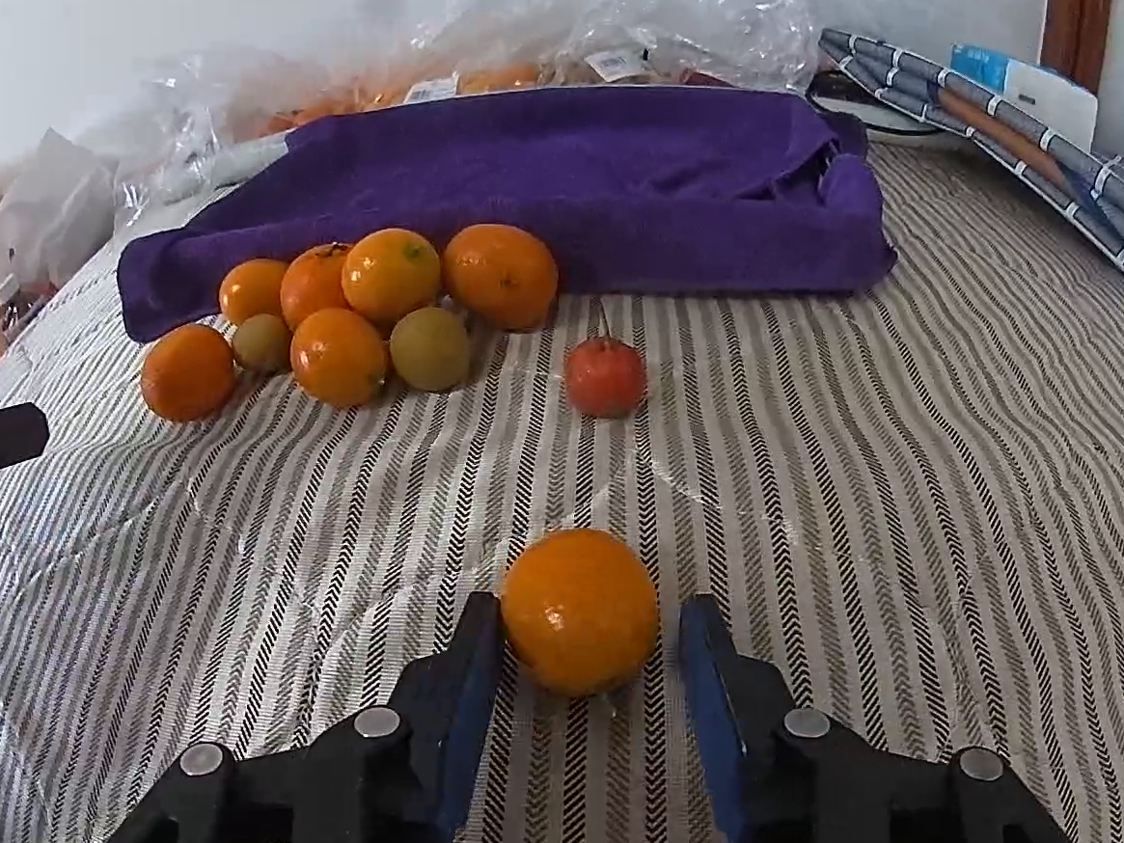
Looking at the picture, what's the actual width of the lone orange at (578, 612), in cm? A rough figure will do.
3 centimeters.
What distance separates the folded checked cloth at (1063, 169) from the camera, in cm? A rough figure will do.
24 centimeters.
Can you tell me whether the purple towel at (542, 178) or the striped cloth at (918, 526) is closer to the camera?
The striped cloth.
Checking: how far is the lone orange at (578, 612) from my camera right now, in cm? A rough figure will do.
11 centimeters.
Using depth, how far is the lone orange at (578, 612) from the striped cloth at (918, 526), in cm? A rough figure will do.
10 centimeters.
